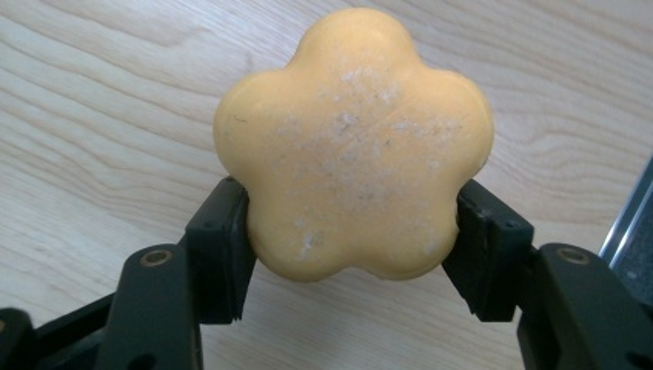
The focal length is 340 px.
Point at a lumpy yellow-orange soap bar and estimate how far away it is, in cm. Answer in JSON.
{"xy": [354, 130], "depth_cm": 6.9}
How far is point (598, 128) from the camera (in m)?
0.14
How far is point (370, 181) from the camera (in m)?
0.07
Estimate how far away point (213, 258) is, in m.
0.07
